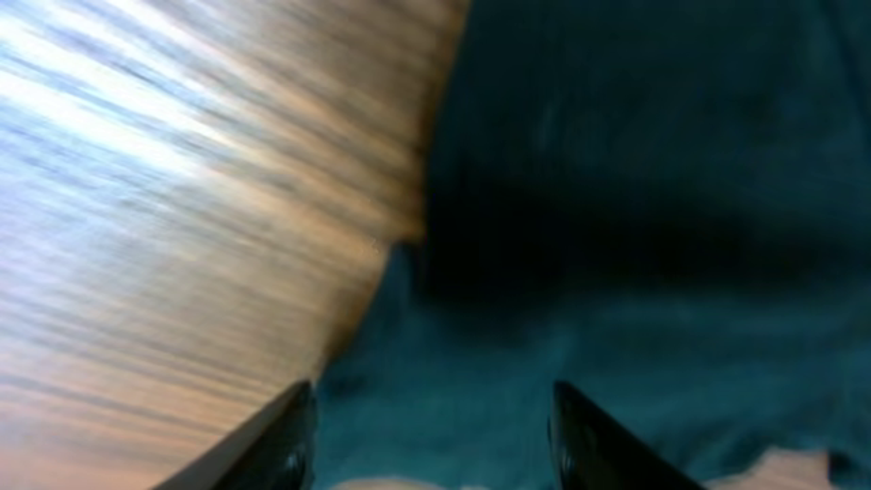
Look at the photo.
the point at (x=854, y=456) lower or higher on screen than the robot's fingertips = Lower
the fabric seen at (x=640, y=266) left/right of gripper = Right
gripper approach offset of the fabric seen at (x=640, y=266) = 1.0 centimetres
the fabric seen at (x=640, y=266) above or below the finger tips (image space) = Above
